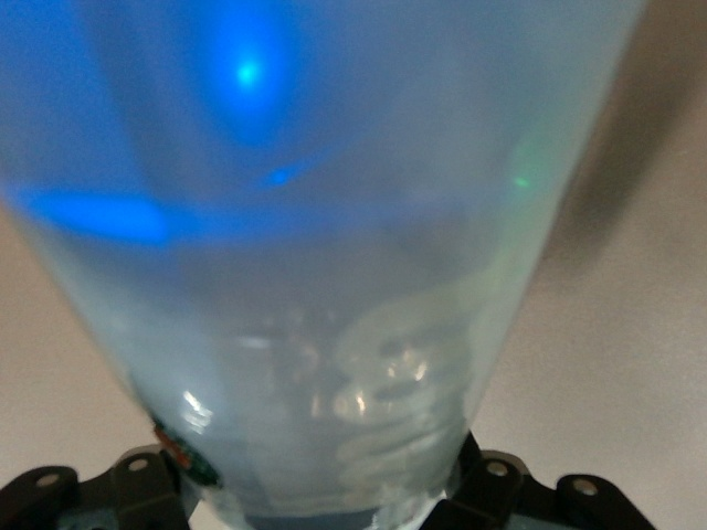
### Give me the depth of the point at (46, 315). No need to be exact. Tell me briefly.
Maybe 15 cm.

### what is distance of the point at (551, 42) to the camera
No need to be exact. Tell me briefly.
I'd estimate 9 cm.

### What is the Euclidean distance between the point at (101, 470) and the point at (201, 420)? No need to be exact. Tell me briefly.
About 17 cm, straight-line.

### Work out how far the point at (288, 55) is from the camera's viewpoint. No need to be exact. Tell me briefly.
It's roughly 9 cm from the lens.

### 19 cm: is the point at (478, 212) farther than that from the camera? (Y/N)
N.

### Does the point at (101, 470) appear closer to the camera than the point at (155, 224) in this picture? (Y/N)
N.

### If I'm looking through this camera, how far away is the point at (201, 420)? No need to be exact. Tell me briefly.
It's 14 cm away.

